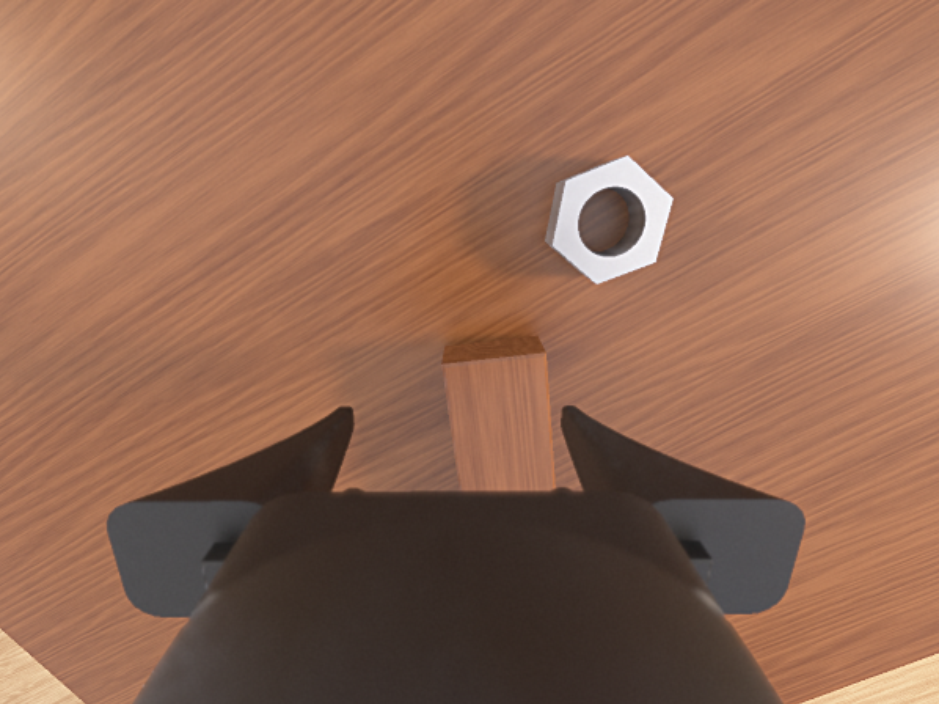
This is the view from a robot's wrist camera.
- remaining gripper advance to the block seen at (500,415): 4 cm.
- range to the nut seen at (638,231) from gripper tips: 10 cm.
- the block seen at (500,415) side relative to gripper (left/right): Right.
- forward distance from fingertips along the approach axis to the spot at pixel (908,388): 7 cm.
